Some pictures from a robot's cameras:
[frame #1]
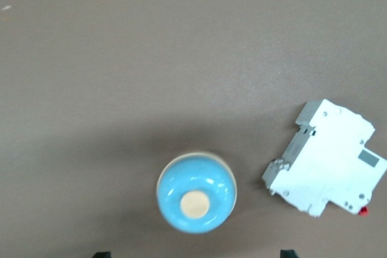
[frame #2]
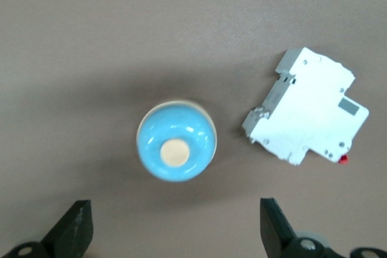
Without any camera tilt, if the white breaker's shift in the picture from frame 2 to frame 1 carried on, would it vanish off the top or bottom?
bottom
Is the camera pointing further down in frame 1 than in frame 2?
no
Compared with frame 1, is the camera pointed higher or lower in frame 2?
lower
